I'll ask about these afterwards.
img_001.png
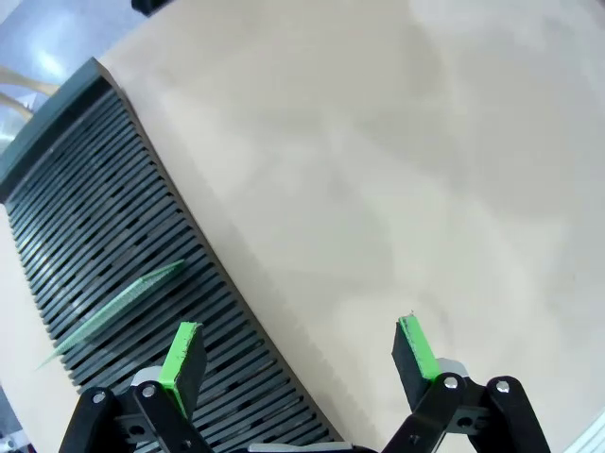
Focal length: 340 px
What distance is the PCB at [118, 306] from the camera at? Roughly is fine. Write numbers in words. twenty-three centimetres
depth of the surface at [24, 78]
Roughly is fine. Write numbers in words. one hundred thirty-two centimetres
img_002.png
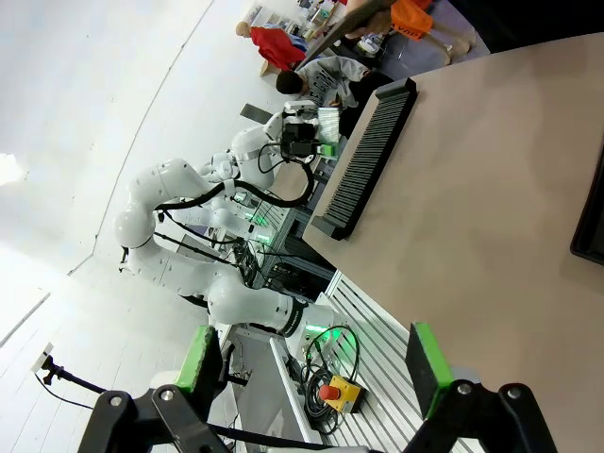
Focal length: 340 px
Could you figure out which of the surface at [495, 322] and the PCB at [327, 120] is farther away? the PCB at [327, 120]
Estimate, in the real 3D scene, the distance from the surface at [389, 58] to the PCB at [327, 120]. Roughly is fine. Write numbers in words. three hundred forty centimetres
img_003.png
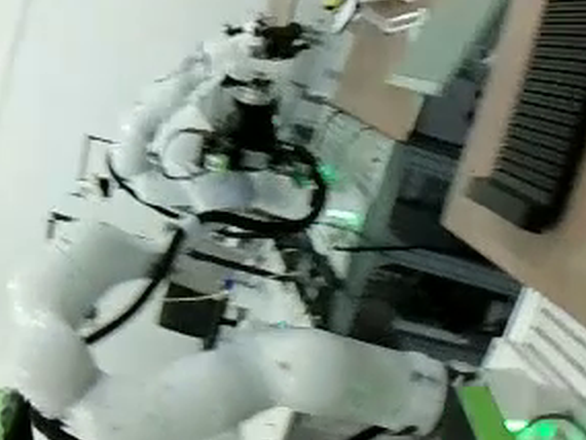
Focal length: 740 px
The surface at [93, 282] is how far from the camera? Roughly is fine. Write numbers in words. ninety-eight centimetres
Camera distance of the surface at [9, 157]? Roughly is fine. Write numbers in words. five hundred twenty-three centimetres
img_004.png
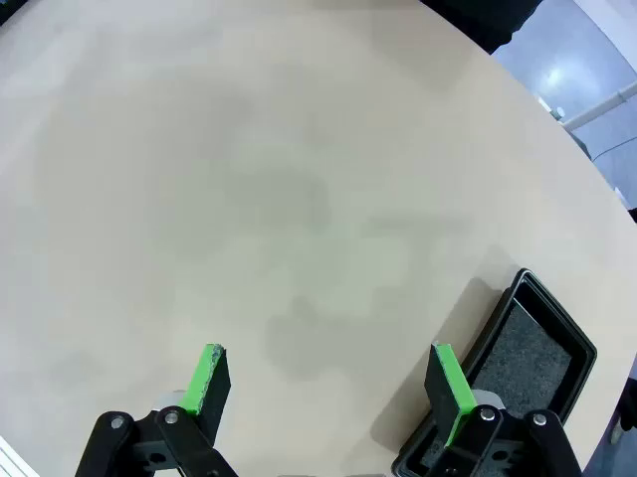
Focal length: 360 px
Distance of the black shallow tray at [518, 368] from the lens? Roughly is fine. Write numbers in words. twenty-six centimetres
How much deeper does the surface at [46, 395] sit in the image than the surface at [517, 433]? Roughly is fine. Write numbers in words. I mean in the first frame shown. eighteen centimetres
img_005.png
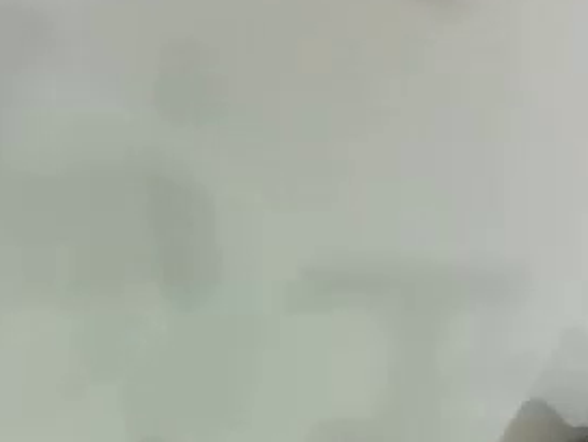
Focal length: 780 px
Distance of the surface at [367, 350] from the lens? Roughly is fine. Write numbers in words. twenty-seven centimetres
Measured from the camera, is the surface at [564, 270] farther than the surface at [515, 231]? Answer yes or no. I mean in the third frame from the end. no
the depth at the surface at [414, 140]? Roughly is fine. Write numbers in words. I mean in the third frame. two hundred four centimetres
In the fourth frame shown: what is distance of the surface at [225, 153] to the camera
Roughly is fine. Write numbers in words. twenty-six centimetres
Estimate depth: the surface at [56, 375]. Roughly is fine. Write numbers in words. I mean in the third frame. eighty-eight centimetres
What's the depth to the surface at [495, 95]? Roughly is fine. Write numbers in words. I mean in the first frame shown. twenty-five centimetres
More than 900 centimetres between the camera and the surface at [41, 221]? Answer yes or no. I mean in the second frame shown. no
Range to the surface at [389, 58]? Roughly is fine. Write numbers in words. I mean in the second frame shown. three hundred fifty-four centimetres
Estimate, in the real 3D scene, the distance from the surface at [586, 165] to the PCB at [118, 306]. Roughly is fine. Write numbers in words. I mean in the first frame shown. forty-two centimetres
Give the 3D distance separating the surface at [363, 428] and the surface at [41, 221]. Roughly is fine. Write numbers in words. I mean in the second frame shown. five hundred eighty-one centimetres
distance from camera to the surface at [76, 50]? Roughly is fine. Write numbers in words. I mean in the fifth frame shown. twenty-seven centimetres
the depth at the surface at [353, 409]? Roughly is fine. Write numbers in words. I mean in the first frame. twenty-three centimetres
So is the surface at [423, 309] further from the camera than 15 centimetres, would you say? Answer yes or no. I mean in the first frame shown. yes
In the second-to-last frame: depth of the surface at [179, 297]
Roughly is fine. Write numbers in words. twenty-three centimetres
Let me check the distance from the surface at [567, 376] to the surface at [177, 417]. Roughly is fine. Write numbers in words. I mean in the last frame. sixteen centimetres
